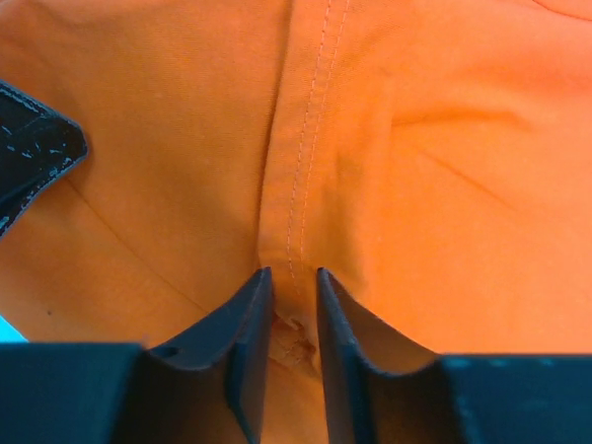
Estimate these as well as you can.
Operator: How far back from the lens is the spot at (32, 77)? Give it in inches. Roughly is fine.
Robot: Approx. 5 inches
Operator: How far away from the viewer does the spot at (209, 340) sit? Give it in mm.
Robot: Approx. 81 millimeters
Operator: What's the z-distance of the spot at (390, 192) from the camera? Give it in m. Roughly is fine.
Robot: Approx. 0.18 meters
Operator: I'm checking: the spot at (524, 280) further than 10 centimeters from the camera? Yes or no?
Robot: Yes
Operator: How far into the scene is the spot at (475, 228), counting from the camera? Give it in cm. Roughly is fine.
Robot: Approx. 19 centimeters
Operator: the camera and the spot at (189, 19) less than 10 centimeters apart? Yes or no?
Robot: No
